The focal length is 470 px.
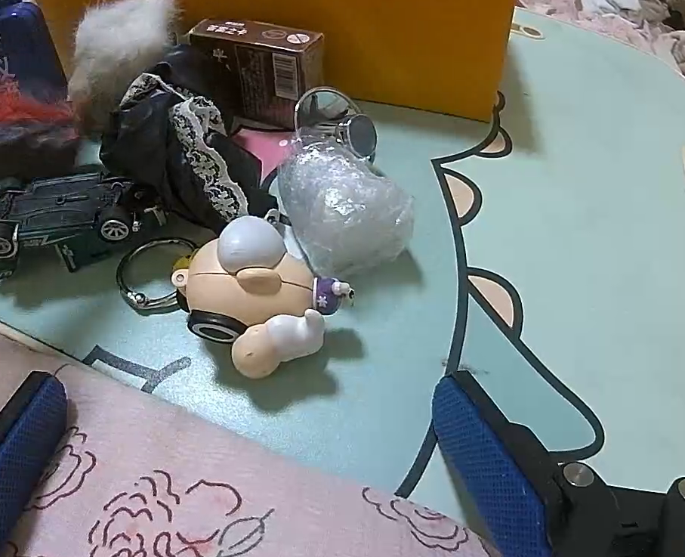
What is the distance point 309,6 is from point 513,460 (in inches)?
7.77

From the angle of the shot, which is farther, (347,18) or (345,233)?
(347,18)

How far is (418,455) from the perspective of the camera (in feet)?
0.394

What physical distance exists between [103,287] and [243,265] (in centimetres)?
6.1

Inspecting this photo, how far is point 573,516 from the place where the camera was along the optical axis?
65 millimetres

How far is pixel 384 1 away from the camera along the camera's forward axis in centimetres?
18.2

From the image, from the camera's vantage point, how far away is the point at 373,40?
0.656 feet

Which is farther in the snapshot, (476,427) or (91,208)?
(91,208)

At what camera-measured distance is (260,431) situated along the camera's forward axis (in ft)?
0.402

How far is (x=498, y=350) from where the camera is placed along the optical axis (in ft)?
0.466

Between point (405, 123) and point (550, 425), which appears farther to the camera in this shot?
point (405, 123)

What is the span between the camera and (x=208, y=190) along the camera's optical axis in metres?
0.153

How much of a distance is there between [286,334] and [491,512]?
0.223 ft

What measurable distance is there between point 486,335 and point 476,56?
131 mm

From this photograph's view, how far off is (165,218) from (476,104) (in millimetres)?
159

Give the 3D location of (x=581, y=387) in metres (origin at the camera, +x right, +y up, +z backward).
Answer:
(0.078, -0.035, -0.134)

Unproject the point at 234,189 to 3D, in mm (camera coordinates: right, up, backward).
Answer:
(-37, 31, -156)

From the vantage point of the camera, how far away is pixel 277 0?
0.189 metres

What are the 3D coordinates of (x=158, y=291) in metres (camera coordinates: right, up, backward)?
(-0.062, -0.005, -0.150)

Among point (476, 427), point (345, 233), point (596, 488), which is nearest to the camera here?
point (596, 488)

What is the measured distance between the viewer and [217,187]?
15.3 centimetres

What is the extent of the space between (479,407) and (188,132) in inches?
4.93

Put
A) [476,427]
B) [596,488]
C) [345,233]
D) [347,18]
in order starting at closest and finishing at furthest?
[596,488]
[476,427]
[345,233]
[347,18]
